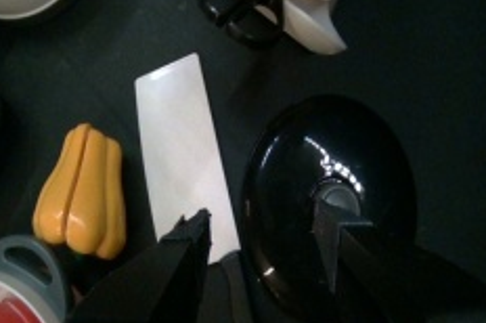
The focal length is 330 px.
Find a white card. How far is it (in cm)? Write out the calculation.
Pixel: (187, 135)
Opposite edges: (145, 170), (219, 154)
Apparent size = √((219 − 145)² + (170 − 154)²) = 76 px
Physical size ≈ 4.9 cm
Distance from the camera = focal length × physical size ÷ apparent size = 330 × 4.9 ÷ 76 = 21.3 cm
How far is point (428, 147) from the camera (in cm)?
20.4
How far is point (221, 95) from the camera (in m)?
0.216
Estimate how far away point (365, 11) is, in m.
0.211
